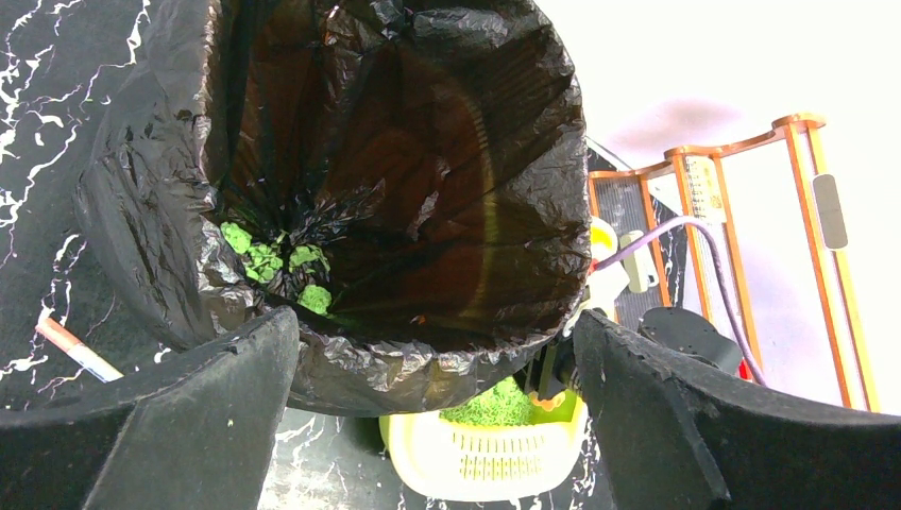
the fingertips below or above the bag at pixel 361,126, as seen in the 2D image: below
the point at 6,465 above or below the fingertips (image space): below
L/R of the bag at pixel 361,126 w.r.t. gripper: left
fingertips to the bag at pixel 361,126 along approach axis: 0.284 m
